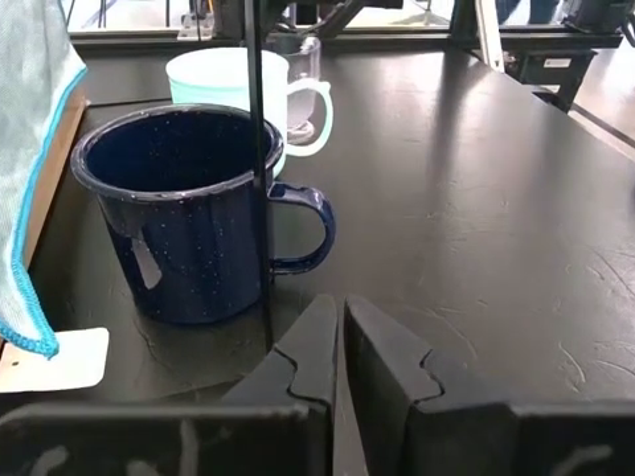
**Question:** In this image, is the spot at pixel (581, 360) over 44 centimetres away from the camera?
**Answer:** Nope

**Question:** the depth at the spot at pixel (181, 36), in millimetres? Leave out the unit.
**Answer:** 651

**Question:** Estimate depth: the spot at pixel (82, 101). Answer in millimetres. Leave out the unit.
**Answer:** 439

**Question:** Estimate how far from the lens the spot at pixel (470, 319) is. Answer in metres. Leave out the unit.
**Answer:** 0.248

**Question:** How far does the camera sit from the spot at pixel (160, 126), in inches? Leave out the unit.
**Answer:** 9.7

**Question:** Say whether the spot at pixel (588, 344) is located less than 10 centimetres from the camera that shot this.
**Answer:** Nope

